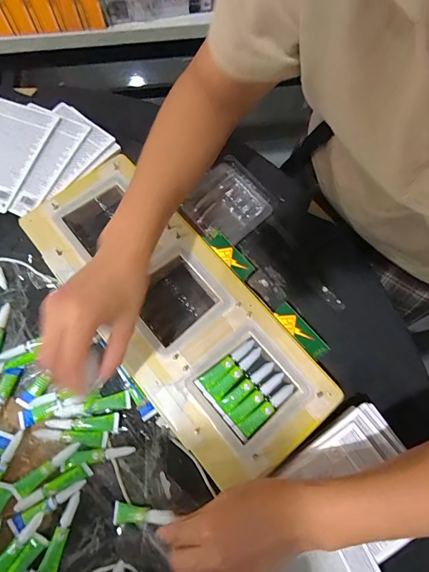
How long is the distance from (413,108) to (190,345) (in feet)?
0.982

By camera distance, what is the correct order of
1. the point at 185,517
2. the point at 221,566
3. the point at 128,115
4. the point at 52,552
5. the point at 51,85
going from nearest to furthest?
the point at 221,566 < the point at 185,517 < the point at 52,552 < the point at 128,115 < the point at 51,85

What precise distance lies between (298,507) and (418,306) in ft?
1.251

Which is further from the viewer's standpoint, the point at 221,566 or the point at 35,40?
the point at 35,40

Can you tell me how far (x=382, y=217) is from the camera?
0.428 meters

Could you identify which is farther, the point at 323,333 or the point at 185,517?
the point at 323,333

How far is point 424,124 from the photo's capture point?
23.3cm

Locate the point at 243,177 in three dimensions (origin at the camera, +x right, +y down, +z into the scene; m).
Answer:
(0.040, -0.155, 0.489)

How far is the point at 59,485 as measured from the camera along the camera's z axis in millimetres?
374

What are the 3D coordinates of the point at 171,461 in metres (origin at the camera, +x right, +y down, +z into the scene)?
(-0.049, 0.201, 0.394)

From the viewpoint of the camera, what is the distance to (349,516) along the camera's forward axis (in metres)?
0.277

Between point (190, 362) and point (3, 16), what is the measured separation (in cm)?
62.6

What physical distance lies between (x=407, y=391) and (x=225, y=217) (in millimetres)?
320

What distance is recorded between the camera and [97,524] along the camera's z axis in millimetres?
371

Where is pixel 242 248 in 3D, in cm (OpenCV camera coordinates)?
(3.8, -5.2, 47.8)

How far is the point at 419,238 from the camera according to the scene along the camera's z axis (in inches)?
16.51

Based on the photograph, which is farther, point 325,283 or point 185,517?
point 325,283

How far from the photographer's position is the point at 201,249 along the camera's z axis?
1.438 ft

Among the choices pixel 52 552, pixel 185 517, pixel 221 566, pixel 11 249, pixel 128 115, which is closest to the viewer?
pixel 221 566

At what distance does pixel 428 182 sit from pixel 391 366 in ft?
0.836

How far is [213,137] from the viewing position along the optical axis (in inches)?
14.24

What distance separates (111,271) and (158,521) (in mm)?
253

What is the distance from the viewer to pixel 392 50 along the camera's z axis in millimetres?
214
